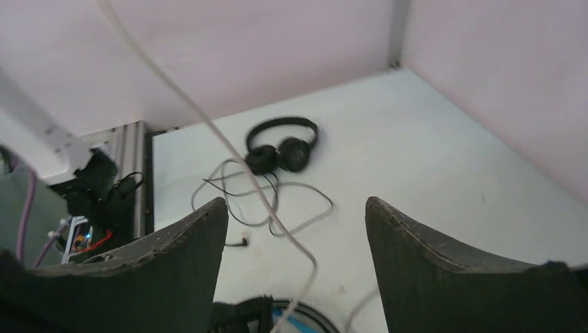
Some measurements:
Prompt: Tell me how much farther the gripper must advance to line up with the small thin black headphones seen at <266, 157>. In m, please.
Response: Around 0.296 metres.

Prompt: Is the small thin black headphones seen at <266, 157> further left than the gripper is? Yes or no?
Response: Yes.

